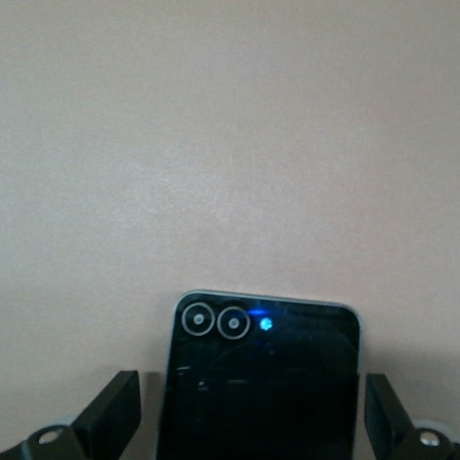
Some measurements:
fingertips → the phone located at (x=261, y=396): 0.5 inches.
